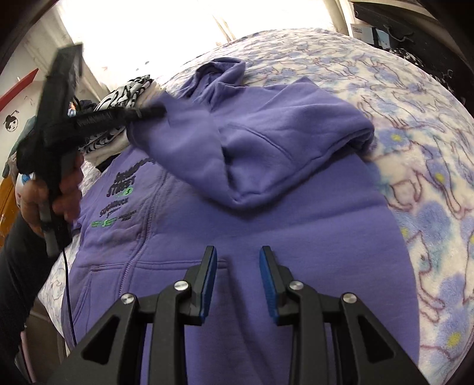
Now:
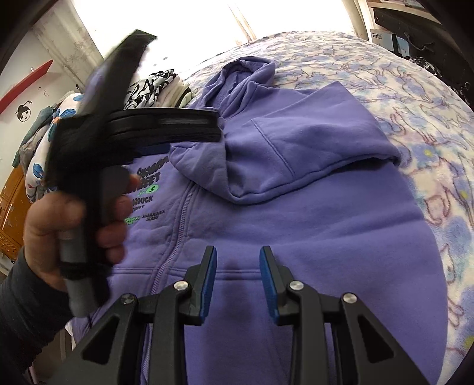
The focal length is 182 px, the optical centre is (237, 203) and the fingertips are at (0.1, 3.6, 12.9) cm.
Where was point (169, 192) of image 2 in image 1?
[141, 193]
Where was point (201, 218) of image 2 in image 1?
[165, 215]
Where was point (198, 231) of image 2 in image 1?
[162, 227]
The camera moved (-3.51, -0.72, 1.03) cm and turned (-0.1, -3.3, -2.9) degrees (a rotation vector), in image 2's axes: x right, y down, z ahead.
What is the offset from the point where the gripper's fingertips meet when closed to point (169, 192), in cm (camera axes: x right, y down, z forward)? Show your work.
Same point in image 1: (141, 193)
Lens distortion: too large to triangulate
Depth by eye ≈ 26.5 cm
Right of the camera ≈ -10.5 cm
Down from the camera ≈ -1.8 cm
Offset = (right, down, depth) - fingertips = (-10.5, -1.8, 26.5) - (0.1, 3.6, 12.9) = (-10.6, -5.4, 13.6) cm
Is that point where the fingertips would close? no
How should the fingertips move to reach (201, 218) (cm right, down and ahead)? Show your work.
Same point in image 1: (165, 215)
Lens distortion: too large to triangulate
Depth by eye ≈ 20.2 cm
Right of the camera = (x - centre x) · depth / focal length = (201 - 237) · 20.2 / 182 = -4.0 cm
Down from the camera = (y - centre y) · depth / focal length = (218 - 203) · 20.2 / 182 = 1.7 cm
Offset = (right, down, depth) - fingertips = (-4.0, 1.7, 20.2) - (0.1, 3.6, 12.9) = (-4.1, -1.9, 7.3) cm
Is that point where the fingertips would close? no
